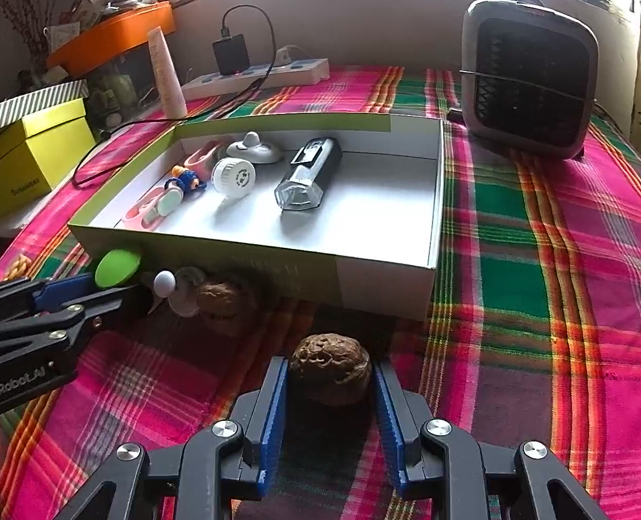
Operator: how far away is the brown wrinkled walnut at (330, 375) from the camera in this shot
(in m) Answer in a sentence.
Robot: The brown wrinkled walnut at (330, 375) has a depth from the camera of 0.102 metres.
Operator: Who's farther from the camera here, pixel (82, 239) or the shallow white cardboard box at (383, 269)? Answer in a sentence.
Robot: Checking pixel (82, 239) against the shallow white cardboard box at (383, 269), the farther from the camera turns out to be pixel (82, 239).
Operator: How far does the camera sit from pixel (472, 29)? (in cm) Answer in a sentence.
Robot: Relative to the camera, pixel (472, 29) sits at a depth of 18.8 centimetres.
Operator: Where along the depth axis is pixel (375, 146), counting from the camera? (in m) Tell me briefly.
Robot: Pixel (375, 146) is at a depth of 0.234 metres.
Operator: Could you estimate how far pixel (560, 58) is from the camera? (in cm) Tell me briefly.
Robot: The distance between the lens and pixel (560, 58) is 15.8 centimetres.
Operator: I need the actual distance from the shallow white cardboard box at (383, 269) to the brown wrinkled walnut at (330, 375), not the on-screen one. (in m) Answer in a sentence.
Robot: The Euclidean distance from the shallow white cardboard box at (383, 269) to the brown wrinkled walnut at (330, 375) measures 0.044 metres.
